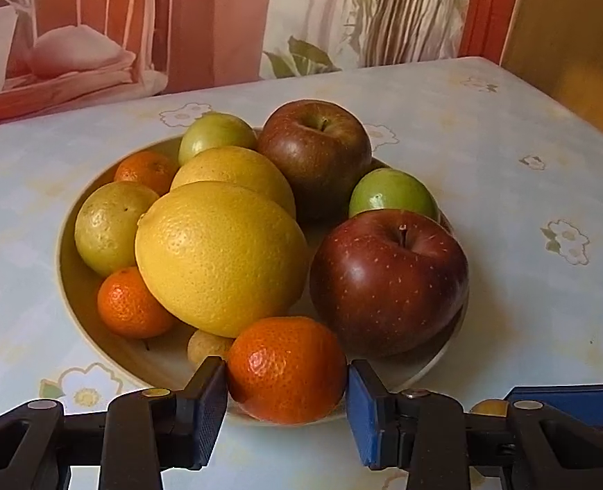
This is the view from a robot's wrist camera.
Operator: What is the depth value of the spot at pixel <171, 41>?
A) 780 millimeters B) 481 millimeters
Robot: B
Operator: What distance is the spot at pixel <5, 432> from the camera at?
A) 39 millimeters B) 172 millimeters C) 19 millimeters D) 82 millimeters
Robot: D
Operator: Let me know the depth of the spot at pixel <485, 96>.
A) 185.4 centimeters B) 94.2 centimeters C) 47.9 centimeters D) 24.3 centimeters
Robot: C
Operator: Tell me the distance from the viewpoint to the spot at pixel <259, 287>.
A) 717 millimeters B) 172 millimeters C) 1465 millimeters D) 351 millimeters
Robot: B
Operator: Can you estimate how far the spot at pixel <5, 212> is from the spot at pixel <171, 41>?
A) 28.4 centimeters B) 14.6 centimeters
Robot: A
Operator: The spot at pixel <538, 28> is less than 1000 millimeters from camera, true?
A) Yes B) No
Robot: A
